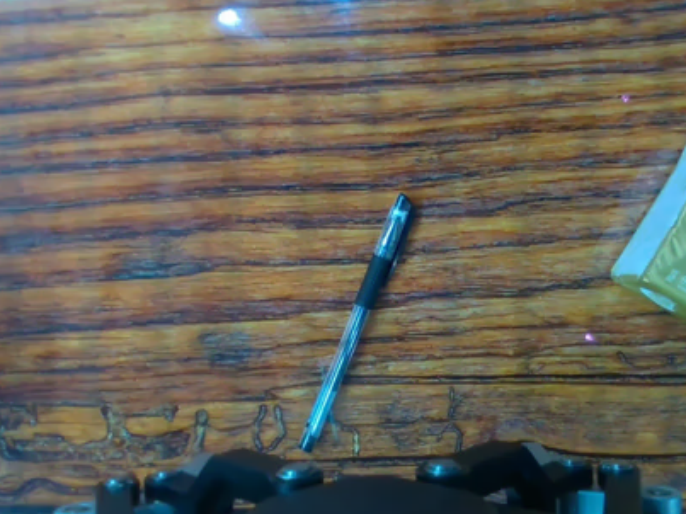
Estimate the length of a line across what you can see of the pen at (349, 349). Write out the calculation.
True size: about 14.7 cm
Opposite edges: (311, 449), (408, 199)
Apparent size = sqrt((408 - 311)^2 + (449 - 199)^2) = 268 px
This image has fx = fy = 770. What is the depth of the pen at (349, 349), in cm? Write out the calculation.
Distance from the camera = focal length * true size / apparent size = 770 * 14.7 / 268 = 42.2 cm
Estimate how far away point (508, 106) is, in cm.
42.4
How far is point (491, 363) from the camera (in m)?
0.42
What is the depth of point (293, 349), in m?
0.42
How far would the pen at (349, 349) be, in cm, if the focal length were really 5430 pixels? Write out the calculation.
Distance from the camera = focal length * true size / apparent size = 5430 * 14.7 / 268 = 297.8 cm
